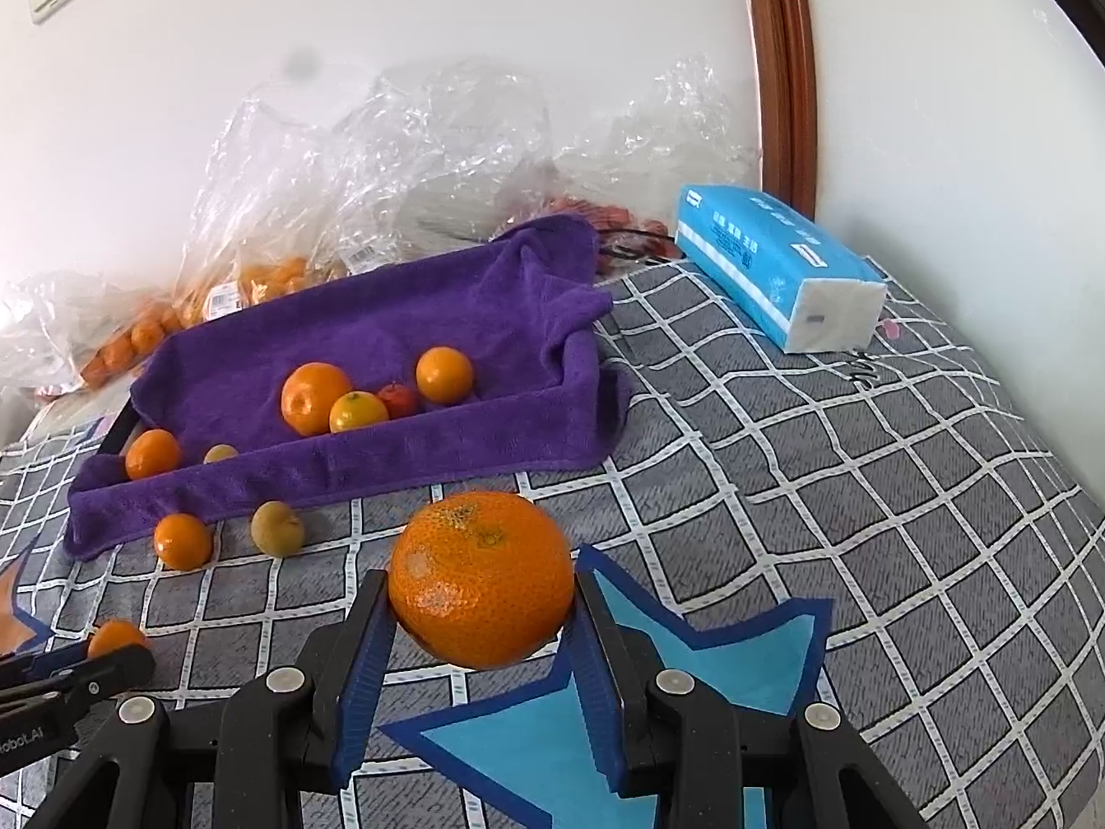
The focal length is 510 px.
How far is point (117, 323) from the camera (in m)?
0.43
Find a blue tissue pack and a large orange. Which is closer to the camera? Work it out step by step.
Blue tissue pack: at (810, 295), depth ≈ 23.2 cm
Large orange: at (481, 584), depth ≈ 9.8 cm
Comparison: 9.8 < 23.2
Closer to the camera: large orange
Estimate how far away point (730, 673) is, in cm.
15.0
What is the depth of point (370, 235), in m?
0.40
